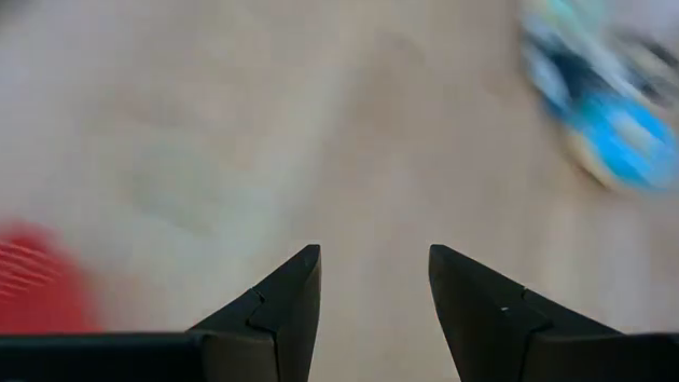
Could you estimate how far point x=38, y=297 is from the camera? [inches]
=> 8.4 in
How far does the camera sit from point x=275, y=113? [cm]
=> 28.8 cm
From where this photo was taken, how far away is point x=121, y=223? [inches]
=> 9.5 in
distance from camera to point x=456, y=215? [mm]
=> 277 mm
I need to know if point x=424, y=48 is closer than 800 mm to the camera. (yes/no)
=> yes
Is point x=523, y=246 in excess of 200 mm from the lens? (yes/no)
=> yes
